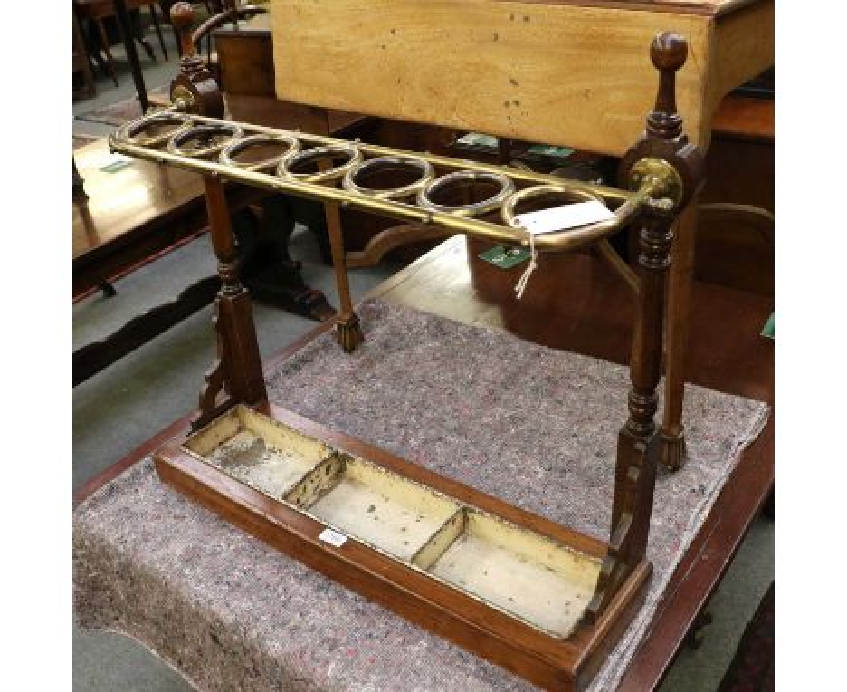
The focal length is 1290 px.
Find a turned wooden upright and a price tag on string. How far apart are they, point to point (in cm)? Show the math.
Turned wooden upright: pixel (650, 316), depth ~ 142.4 cm
Price tag on string: pixel (552, 225), depth ~ 133.3 cm
Gap across the image ~ 14.8 cm
Depth gap = 142.4 - 133.3 = 9.1 cm
Straight-line distance = sqrt(gap across the image**2 + depth gap**2) = sqrt(14.8**2 + 9.1**2) = 17.4 cm
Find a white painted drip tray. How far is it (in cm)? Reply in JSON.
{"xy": [406, 519], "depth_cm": 176.6}
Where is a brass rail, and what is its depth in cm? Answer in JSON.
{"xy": [391, 205], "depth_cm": 143.8}
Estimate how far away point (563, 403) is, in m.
2.080
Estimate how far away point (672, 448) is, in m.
1.853
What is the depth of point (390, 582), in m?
1.599
